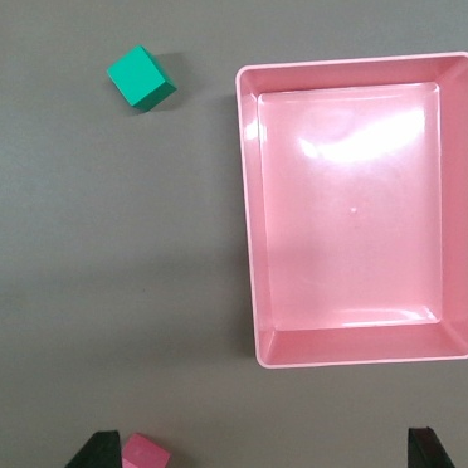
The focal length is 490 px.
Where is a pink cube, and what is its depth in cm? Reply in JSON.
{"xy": [145, 461], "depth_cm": 62.9}
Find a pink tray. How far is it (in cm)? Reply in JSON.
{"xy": [360, 146], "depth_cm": 58.9}
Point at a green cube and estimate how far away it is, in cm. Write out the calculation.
Pixel: (139, 77)
Endpoints: (122, 93), (160, 65)
Apparent size = √((160 − 122)² + (93 − 65)²) = 47 px
True size ≈ 5.2 cm
Distance = focal length × true size / apparent size = 490 × 5.2 / 47 = 54.2 cm
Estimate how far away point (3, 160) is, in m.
0.60
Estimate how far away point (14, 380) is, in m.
0.66
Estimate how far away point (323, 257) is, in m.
0.62
